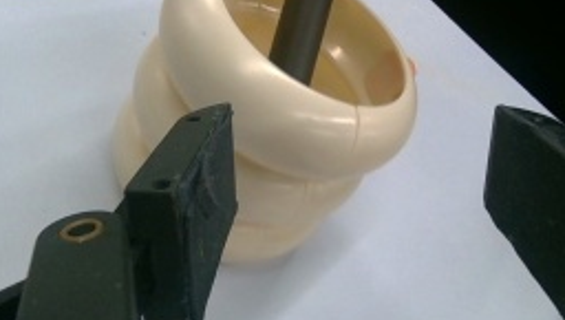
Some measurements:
Query: Let me know the depth of pixel (431, 292).
A. 18 cm
B. 55 cm
C. 38 cm
D. 26 cm
Result: D
Query: If you measured straight from pixel (440, 210) to pixel (29, 133) with a ruler, what would you get?
A. 36 cm
B. 54 cm
C. 81 cm
D. 24 cm
Result: D
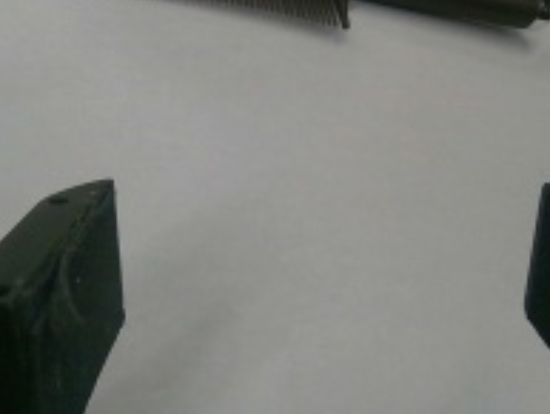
Query: Let me know the depth of pixel (468, 361).
A. 13 cm
B. 8 cm
C. 19 cm
Result: C
Query: If you measured straight from pixel (397, 255) to pixel (212, 284) with a ruler, what would you get?
A. 7 cm
B. 14 cm
Result: A
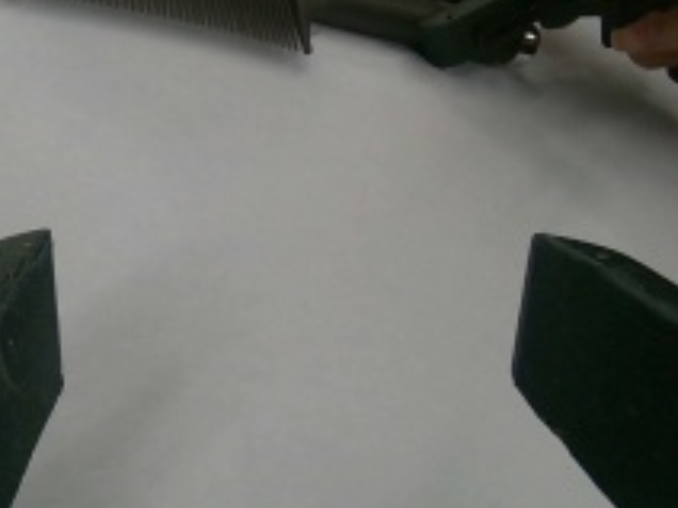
Query: Let me know the depth of pixel (654, 400).
A. 9 cm
B. 5 cm
Result: A
Query: If you measured straight from pixel (654, 400) to pixel (20, 170) with a ruler, what would you get?
A. 49 cm
B. 22 cm
C. 15 cm
D. 33 cm
Result: C
